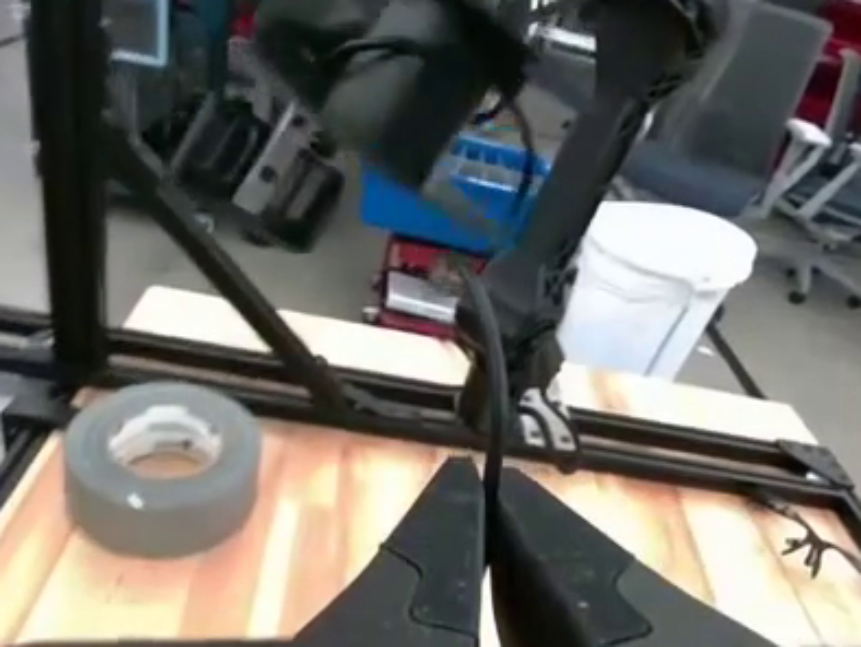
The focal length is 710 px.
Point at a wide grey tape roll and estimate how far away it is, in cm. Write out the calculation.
Position in the image: (164, 516)
Opposite edges: (66, 469), (256, 469)
Span in pixels = 256 - 66 = 190 px
Actual span ~ 12.4 cm
Depth = focal length * actual span / span in pixels = 710 * 12.4 / 190 = 46.3 cm
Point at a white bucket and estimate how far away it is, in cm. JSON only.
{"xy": [665, 256], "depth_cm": 170.3}
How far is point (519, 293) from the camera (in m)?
0.574
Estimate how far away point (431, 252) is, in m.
2.137
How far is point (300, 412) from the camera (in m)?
0.628
